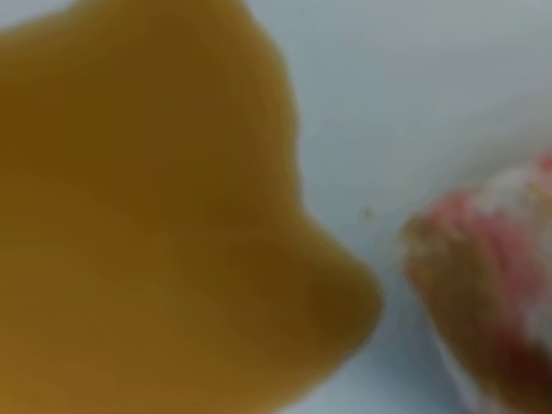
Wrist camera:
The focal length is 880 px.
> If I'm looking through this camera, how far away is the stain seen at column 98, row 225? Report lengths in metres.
0.13 m
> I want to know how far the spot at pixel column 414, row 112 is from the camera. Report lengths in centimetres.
15 cm
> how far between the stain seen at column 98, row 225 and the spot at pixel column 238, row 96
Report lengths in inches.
1 in
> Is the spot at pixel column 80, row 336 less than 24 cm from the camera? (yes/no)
yes
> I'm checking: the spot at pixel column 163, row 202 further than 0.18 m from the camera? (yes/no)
no
